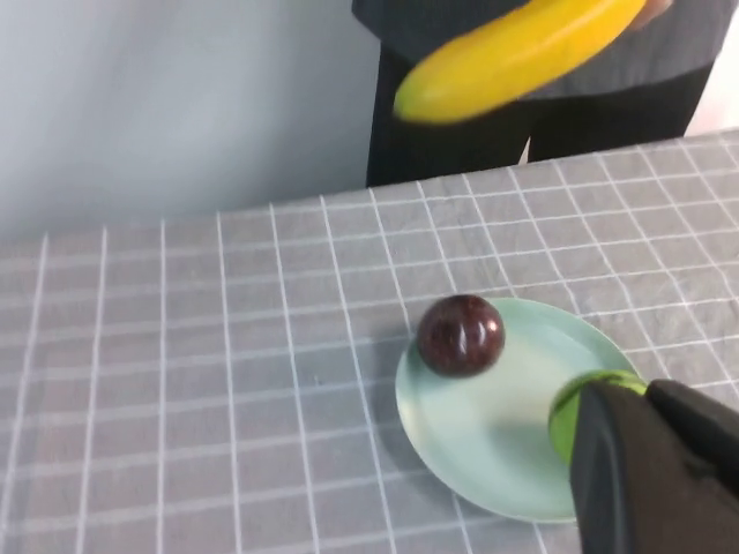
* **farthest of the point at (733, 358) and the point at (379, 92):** the point at (379, 92)
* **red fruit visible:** yes
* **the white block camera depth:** not in the image
